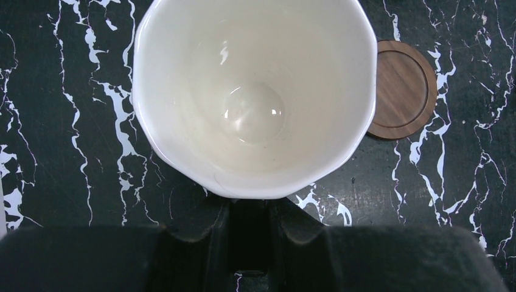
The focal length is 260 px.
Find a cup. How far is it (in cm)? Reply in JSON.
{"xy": [255, 72], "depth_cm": 12.0}
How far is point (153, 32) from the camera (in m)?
0.09
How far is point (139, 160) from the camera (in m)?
0.22
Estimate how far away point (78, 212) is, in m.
0.21
